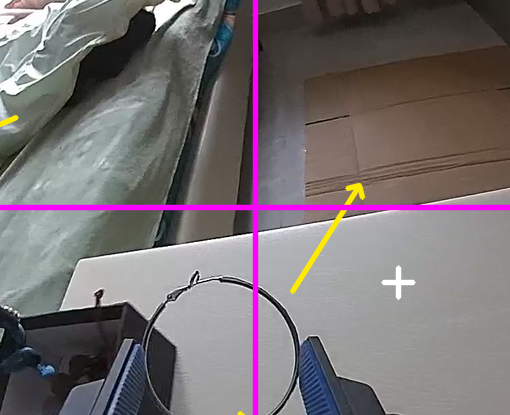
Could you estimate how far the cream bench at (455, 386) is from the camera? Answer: 18.4 centimeters
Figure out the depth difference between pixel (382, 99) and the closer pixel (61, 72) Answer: 49.4 centimeters
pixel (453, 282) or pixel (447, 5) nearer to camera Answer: pixel (453, 282)
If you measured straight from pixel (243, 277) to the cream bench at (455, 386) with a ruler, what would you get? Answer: 15.7 centimeters
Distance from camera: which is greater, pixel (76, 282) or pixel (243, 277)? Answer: pixel (76, 282)
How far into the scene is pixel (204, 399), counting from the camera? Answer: 22.9 centimeters
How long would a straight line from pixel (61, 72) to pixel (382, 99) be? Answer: 84.3 centimeters
